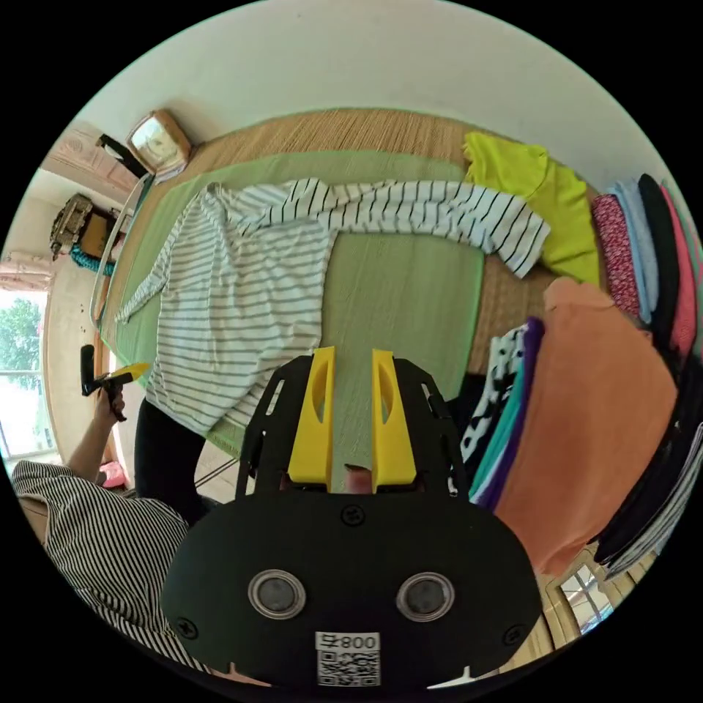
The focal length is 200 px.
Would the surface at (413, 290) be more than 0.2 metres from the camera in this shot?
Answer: Yes
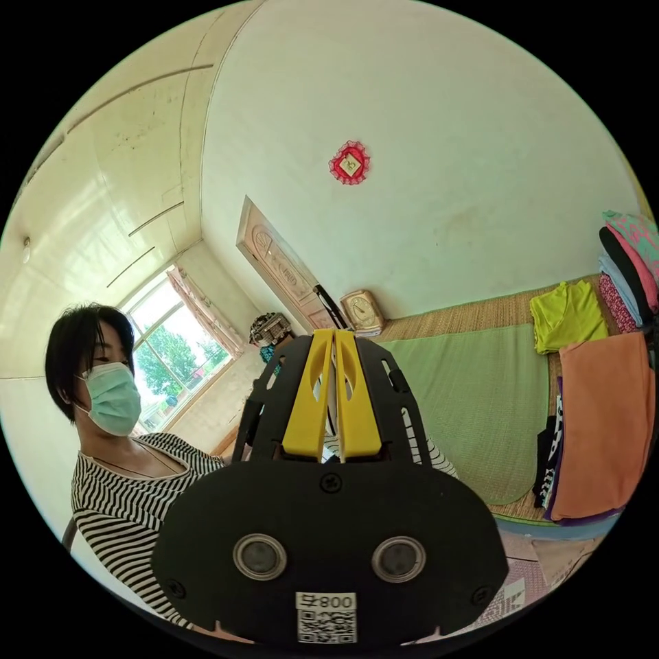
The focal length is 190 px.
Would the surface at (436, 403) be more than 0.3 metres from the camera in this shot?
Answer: Yes
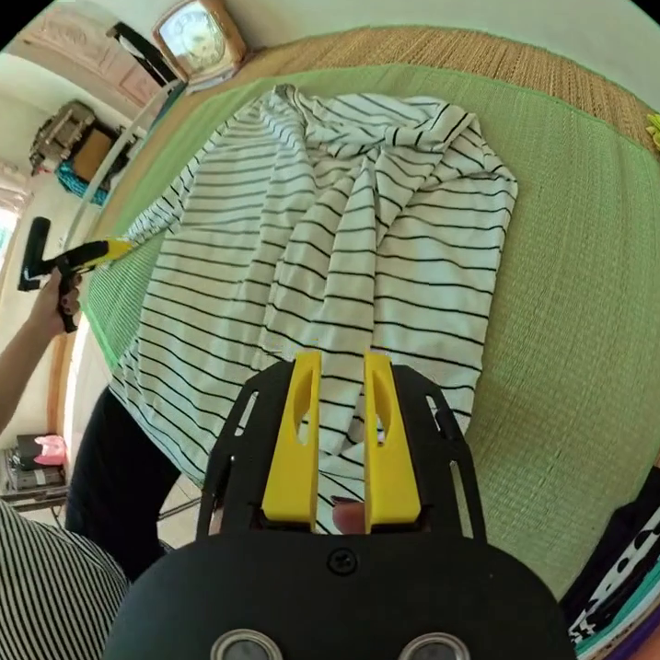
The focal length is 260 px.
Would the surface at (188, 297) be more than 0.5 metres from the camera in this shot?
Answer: No
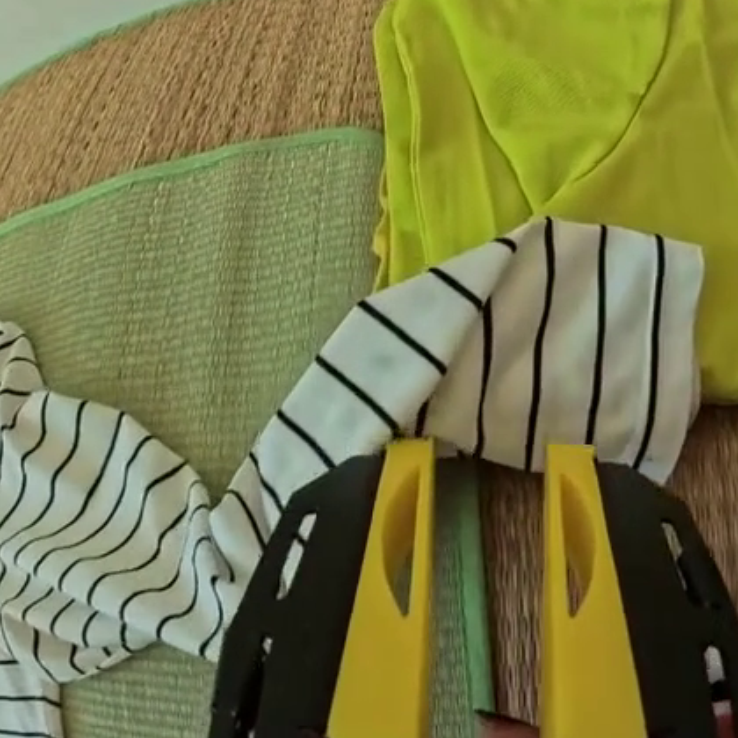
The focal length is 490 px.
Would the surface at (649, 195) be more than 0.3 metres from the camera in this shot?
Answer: No
